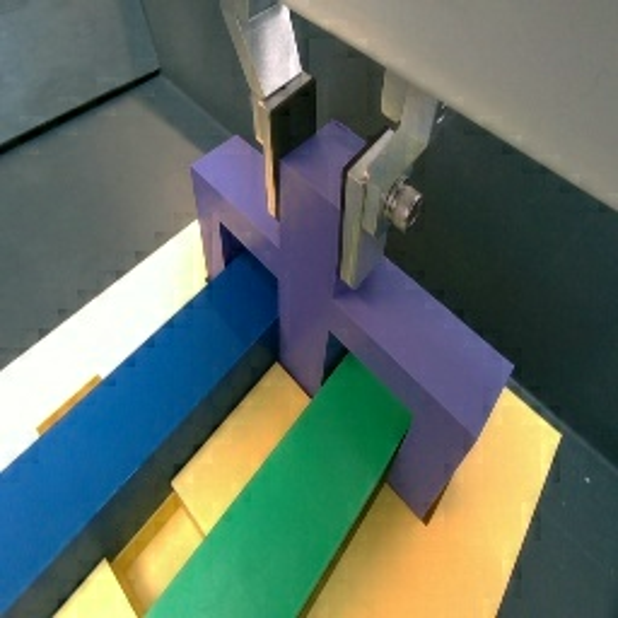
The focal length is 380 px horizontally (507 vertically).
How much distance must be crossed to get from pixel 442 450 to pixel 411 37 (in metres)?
0.105

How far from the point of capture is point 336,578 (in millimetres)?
157

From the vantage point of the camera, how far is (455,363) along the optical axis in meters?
0.133

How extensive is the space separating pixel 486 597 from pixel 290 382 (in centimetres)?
11.2

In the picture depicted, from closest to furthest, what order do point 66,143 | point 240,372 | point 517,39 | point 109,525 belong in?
point 517,39 → point 109,525 → point 240,372 → point 66,143

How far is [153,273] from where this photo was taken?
0.228 m

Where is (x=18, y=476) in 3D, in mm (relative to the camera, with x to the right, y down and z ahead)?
(-108, 48, 142)

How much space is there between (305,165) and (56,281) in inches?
9.78

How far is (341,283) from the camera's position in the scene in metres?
0.142

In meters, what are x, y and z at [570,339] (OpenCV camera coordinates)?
(0.175, 0.015, 0.243)

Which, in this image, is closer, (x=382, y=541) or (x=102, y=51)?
(x=382, y=541)

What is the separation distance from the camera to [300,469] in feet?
0.494

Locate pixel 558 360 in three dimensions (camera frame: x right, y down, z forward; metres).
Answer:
(0.173, 0.027, 0.251)

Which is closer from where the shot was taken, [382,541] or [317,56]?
[382,541]

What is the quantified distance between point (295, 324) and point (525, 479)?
12.6 centimetres

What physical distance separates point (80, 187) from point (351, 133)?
0.298 meters

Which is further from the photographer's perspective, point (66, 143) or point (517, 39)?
point (66, 143)

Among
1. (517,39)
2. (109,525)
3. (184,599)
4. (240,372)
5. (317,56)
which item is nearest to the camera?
(517,39)

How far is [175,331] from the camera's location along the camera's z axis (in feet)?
0.580

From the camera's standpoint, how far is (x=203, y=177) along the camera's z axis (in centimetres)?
17.7

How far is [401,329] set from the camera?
0.458 ft

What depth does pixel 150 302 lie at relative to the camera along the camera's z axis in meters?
0.218

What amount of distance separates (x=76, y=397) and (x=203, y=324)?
0.074 metres
